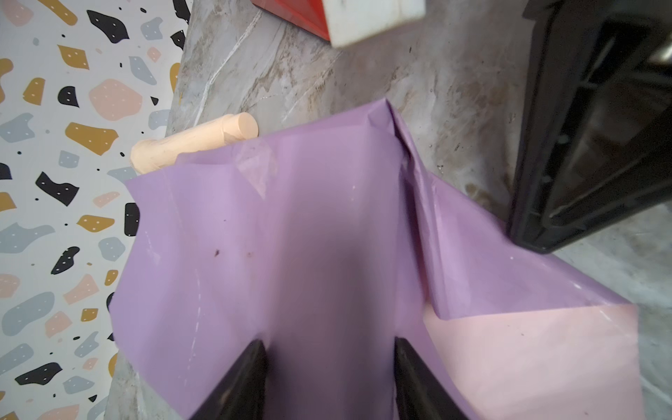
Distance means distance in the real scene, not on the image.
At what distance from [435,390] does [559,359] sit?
7.7cm

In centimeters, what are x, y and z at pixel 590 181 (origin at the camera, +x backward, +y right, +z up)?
(-9.0, 10.0, 1.5)

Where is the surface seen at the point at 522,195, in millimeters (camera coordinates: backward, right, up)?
(-92, 75, 10)

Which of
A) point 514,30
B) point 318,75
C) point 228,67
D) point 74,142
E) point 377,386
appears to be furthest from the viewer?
point 74,142

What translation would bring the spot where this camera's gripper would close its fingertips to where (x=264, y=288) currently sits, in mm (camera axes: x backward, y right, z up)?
(-2, -27, 26)

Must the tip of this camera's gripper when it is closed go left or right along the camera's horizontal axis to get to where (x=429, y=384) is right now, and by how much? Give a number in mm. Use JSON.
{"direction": "right", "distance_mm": 29}

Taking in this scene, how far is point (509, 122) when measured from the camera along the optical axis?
11.9 centimetres

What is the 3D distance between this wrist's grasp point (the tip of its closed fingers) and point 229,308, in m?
0.050

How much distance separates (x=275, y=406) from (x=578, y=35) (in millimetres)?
139

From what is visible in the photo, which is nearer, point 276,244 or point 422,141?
point 276,244

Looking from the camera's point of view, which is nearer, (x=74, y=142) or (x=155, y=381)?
(x=155, y=381)

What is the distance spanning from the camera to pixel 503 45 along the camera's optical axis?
0.407 feet

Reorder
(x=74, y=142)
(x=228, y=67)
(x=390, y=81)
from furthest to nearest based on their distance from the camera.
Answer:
(x=74, y=142)
(x=228, y=67)
(x=390, y=81)

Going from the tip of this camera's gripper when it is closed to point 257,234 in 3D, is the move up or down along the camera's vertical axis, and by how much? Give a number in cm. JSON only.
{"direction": "up", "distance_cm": 4.6}

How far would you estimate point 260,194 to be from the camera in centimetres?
10.4

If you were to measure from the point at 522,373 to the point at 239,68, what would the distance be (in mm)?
346

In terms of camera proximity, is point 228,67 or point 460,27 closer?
point 460,27

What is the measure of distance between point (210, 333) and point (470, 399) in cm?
13.1

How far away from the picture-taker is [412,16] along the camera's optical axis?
7.0 centimetres

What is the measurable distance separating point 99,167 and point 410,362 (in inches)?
19.68

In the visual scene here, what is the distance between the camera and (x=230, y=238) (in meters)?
0.111

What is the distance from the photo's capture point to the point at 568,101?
66mm

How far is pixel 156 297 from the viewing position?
129mm

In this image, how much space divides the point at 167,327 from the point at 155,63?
45.0 centimetres

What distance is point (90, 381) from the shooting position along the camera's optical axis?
0.409 metres

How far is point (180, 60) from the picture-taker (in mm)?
411

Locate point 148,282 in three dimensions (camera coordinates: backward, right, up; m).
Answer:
(-0.131, -0.103, -0.032)
